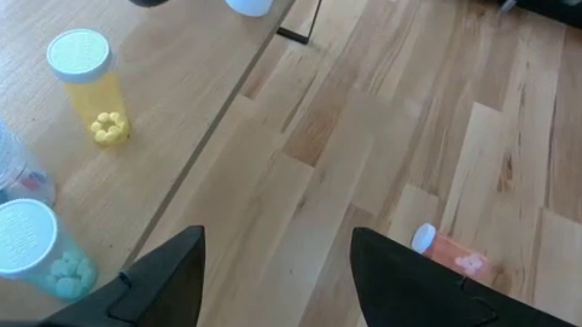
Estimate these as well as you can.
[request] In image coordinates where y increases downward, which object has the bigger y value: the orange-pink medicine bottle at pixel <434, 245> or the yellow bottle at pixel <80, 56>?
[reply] The orange-pink medicine bottle
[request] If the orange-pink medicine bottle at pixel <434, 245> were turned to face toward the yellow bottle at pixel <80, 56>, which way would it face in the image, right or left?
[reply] Left
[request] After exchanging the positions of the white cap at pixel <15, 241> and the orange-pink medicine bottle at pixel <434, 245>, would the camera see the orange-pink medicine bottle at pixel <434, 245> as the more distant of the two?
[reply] No
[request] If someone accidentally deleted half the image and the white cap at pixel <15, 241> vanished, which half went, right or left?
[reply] Left
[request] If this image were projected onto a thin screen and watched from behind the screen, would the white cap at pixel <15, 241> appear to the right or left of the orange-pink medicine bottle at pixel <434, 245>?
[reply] Right
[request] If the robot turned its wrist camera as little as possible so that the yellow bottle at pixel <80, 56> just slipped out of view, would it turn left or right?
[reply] Right
